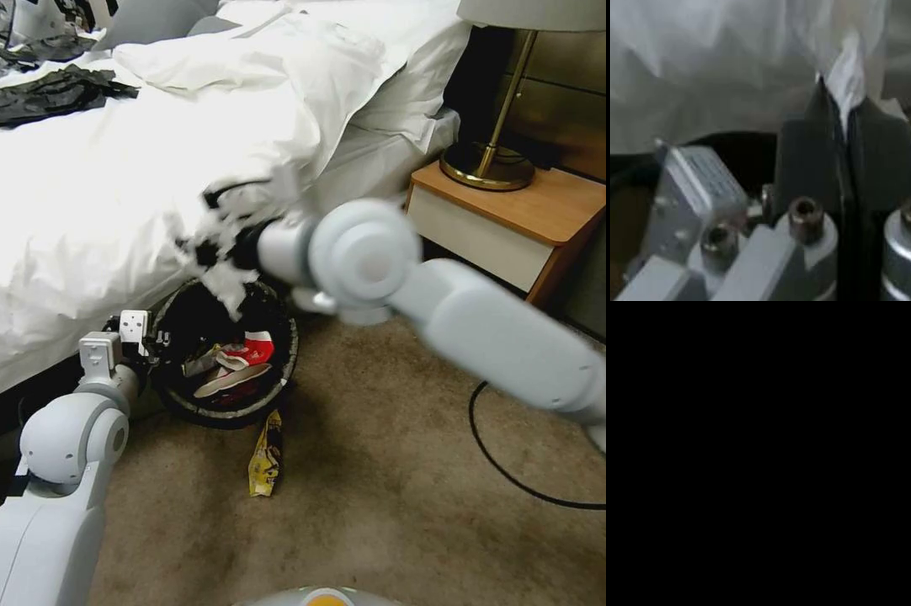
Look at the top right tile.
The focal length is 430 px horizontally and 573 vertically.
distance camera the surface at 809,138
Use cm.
About 11.7 centimeters.

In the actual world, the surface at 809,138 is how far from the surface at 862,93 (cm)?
About 2.3 centimeters.

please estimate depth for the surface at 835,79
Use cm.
About 12.8 centimeters.

